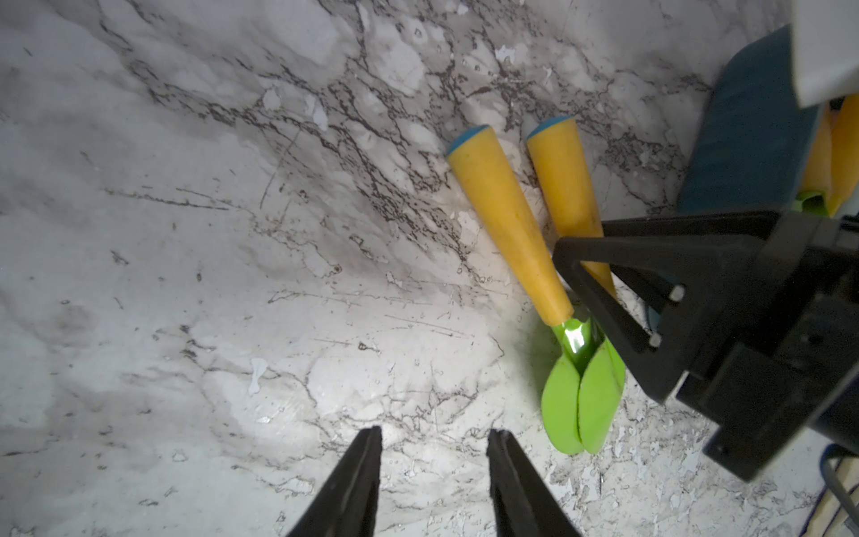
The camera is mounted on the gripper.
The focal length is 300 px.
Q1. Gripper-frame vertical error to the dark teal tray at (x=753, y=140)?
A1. up 2.9 inches

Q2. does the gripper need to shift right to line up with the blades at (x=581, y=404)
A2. yes

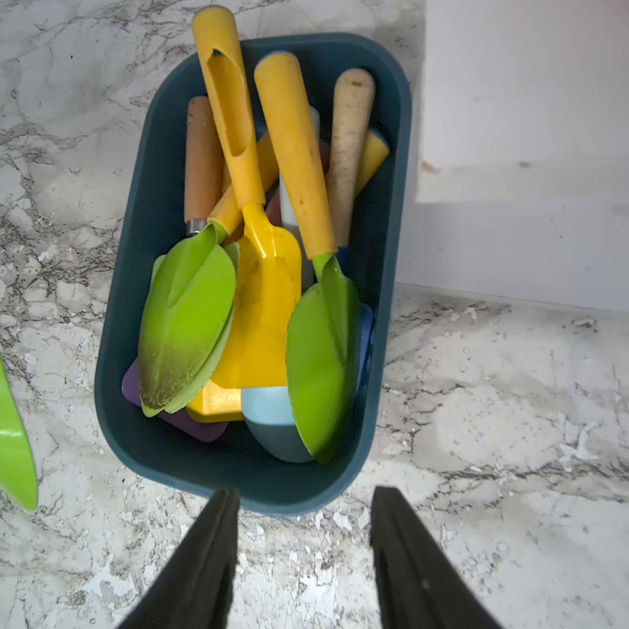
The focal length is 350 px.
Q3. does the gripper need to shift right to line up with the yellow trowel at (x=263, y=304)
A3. no

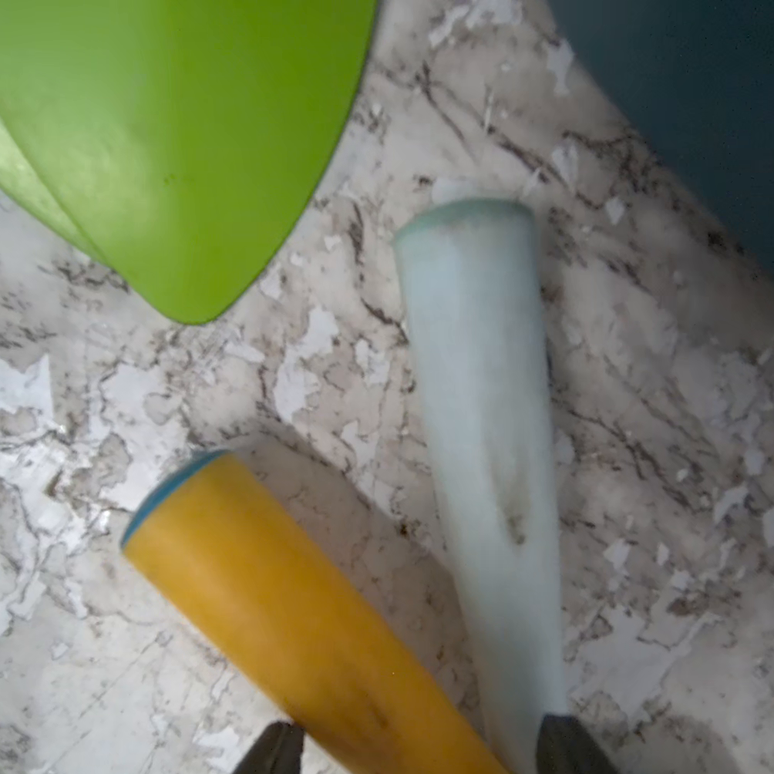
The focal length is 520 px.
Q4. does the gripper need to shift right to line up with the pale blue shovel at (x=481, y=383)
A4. yes

